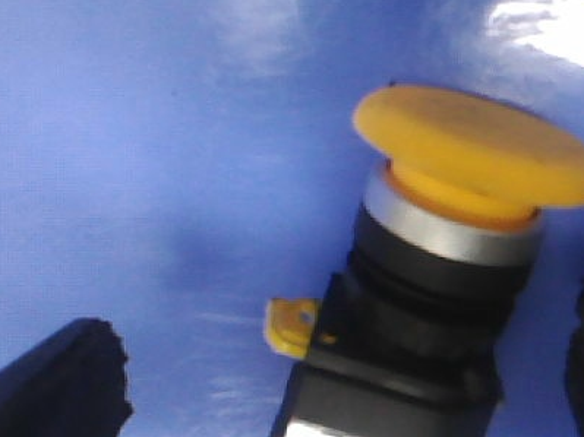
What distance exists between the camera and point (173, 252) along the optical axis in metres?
0.144

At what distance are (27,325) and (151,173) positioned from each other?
0.045 m

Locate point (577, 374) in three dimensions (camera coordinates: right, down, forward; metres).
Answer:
(0.045, 0.025, 0.111)

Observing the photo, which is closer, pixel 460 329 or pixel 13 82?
pixel 460 329

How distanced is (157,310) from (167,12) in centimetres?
5.9

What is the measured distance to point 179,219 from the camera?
0.465ft

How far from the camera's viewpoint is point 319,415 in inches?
4.48

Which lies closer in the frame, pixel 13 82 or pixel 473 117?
pixel 473 117

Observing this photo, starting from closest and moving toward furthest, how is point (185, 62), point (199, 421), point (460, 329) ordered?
point (460, 329)
point (185, 62)
point (199, 421)

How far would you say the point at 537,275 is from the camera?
13.2cm

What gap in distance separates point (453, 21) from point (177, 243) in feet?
0.220

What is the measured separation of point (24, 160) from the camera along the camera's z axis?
0.471 feet

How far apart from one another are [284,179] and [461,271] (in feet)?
0.142

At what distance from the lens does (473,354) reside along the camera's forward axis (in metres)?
0.112

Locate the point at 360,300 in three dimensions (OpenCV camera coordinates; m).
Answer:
(0.011, 0.013, 0.113)

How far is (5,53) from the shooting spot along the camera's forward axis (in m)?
0.137

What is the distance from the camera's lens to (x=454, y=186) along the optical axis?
0.338 ft

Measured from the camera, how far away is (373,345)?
11.2 cm

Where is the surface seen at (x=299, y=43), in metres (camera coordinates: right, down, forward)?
(0.001, -0.031, 0.126)

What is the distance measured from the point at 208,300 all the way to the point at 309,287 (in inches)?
0.83

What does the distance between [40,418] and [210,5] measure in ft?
0.243

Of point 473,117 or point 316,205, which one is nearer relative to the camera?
point 473,117

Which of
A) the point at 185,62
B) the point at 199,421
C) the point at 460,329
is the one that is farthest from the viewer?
the point at 199,421
